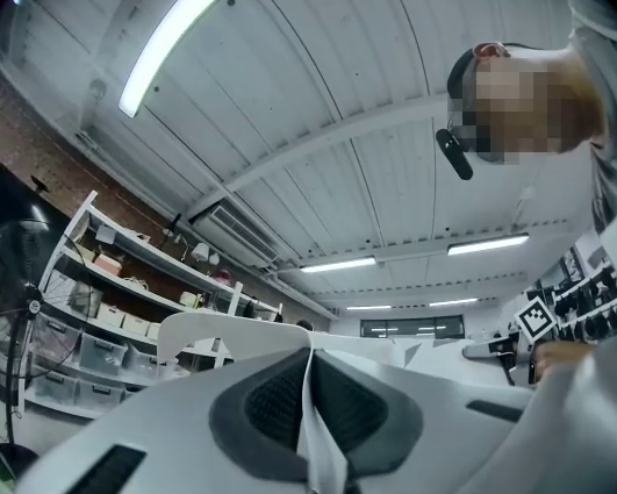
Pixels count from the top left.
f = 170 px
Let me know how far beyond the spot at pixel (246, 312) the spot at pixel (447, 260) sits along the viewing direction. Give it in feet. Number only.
1.4

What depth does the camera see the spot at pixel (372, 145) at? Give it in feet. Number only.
4.8

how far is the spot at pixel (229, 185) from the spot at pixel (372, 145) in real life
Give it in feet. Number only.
4.8

